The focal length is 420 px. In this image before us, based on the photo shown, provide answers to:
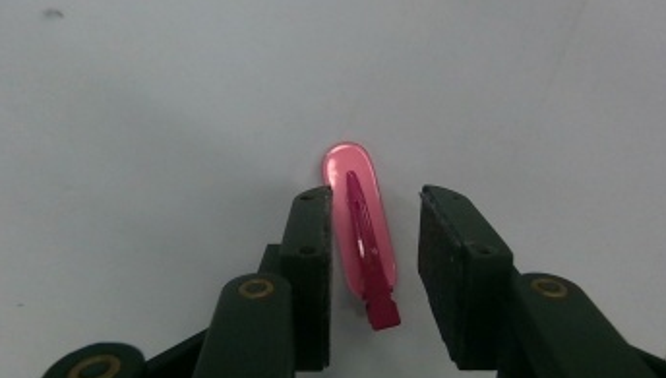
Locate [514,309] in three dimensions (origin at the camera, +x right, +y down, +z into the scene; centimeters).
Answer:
(3.0, 2.0, 6.8)

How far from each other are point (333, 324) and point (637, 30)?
131mm

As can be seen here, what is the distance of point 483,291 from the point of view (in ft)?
0.238

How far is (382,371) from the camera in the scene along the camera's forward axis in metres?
0.126

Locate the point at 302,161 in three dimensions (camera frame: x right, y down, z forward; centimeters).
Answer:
(-0.9, -0.8, 12.5)

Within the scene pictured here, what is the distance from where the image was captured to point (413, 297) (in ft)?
0.415

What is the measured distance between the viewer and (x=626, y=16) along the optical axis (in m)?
0.129

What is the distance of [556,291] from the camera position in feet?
0.223

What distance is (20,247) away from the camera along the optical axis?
0.396ft

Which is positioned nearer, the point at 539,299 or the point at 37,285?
the point at 539,299

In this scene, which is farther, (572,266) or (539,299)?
(572,266)

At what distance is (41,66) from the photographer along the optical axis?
121 millimetres

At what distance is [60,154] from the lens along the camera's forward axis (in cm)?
12.1

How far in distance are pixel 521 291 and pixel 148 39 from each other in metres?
0.116

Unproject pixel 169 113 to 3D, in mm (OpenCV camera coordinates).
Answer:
(-47, -22, 123)

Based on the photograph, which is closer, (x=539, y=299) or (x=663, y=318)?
(x=539, y=299)

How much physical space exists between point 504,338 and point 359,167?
0.064 meters

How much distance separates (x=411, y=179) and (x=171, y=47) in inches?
3.13

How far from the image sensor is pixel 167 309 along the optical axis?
0.123 metres

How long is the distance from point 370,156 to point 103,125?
0.077 metres

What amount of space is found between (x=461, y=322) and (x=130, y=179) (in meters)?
0.098
